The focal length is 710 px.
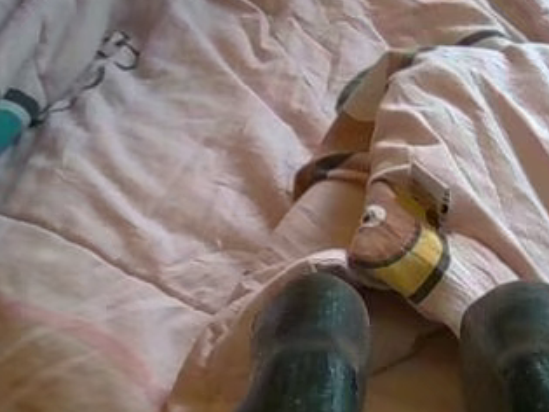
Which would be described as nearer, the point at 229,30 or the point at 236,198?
the point at 236,198

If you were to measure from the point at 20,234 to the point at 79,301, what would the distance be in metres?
0.049

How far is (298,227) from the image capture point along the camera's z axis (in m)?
0.337

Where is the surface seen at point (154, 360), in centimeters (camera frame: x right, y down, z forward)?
(-5.0, 6.5, 29.8)

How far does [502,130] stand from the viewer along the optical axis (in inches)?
13.31

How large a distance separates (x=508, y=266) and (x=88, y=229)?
0.643ft

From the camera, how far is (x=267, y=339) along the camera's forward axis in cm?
9.2

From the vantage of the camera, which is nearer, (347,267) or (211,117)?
(347,267)

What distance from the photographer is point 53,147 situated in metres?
0.388

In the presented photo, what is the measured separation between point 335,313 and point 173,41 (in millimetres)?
413

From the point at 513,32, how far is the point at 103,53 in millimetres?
308

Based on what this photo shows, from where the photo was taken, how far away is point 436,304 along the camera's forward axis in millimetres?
254

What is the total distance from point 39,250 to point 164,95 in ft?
0.480

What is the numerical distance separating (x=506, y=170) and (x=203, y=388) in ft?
0.544

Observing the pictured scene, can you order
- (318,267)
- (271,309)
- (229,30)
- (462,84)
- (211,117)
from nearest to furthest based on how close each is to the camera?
(271,309) < (318,267) < (462,84) < (211,117) < (229,30)

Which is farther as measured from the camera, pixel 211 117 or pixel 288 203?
pixel 211 117

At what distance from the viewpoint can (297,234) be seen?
13.14 inches

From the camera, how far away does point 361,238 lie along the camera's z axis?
26.9 centimetres

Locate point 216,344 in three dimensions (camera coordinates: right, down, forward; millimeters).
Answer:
(-22, 55, 278)

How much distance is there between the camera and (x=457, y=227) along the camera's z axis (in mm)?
283

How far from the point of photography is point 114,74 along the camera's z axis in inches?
17.94

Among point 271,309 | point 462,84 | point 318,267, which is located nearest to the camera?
point 271,309

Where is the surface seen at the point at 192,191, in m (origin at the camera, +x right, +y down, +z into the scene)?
(-0.042, -0.007, 0.381)
